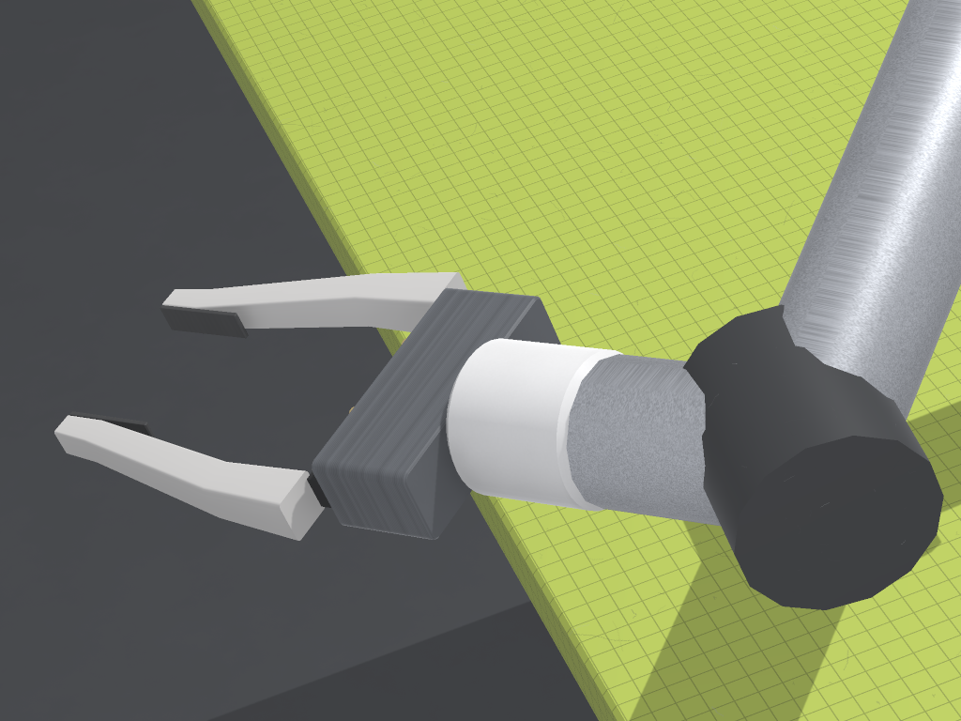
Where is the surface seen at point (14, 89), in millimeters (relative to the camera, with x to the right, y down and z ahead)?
(-469, -272, 2740)

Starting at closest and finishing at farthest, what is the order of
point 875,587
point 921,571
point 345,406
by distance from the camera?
point 875,587
point 921,571
point 345,406

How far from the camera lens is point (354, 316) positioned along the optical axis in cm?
96.6

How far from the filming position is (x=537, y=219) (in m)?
1.22

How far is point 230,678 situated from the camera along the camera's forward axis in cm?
198.1

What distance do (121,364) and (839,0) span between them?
1.12 meters

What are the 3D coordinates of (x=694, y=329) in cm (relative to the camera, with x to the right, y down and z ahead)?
(8.9, -1.3, 113.2)

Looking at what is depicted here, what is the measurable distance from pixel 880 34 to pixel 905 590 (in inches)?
15.34

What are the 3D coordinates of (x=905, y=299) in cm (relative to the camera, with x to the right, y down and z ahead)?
(12.8, -1.8, 81.9)

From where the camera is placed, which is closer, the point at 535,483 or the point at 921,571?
the point at 535,483

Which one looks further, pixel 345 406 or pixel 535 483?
pixel 345 406

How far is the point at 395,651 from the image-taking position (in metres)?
1.97

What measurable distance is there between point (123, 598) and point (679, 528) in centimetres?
110.4

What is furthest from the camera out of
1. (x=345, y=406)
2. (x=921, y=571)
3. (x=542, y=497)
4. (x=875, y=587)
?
(x=345, y=406)

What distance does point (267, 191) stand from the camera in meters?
2.50

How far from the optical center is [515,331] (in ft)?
2.95

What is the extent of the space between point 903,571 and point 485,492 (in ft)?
0.47

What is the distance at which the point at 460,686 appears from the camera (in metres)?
1.93

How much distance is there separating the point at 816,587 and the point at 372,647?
1197 millimetres

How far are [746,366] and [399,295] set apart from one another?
176mm

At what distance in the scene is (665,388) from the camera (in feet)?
2.72

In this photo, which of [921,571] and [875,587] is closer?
[875,587]

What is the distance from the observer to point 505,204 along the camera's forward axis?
1232 mm
